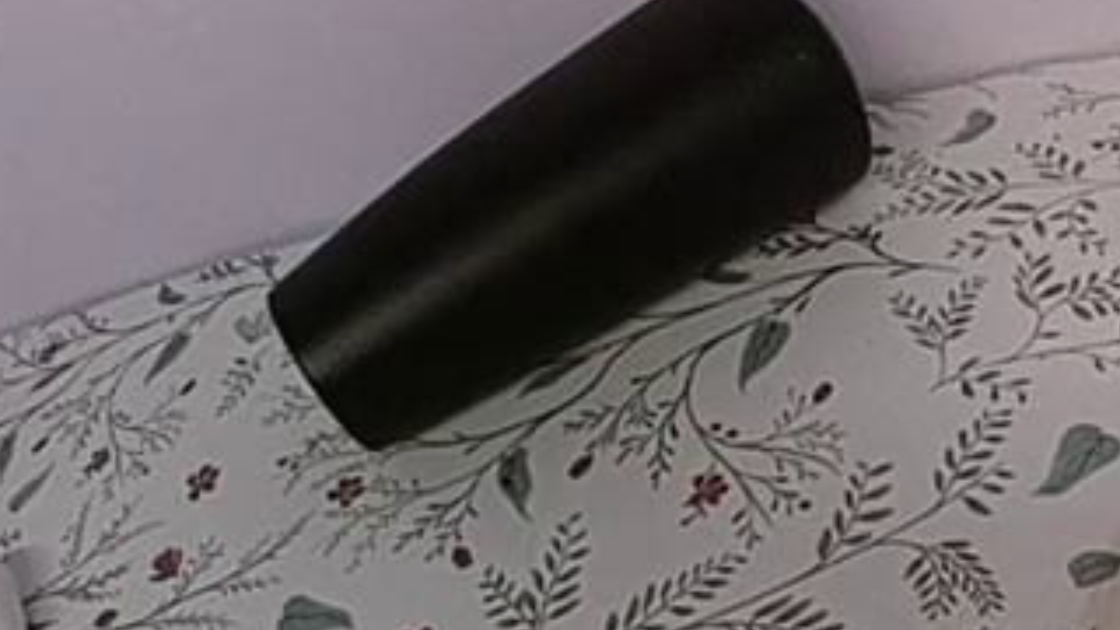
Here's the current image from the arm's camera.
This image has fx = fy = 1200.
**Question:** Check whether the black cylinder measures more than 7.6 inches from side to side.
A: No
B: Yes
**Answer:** A

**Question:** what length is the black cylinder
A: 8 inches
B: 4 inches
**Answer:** A

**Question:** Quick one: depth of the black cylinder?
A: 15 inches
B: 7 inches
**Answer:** A

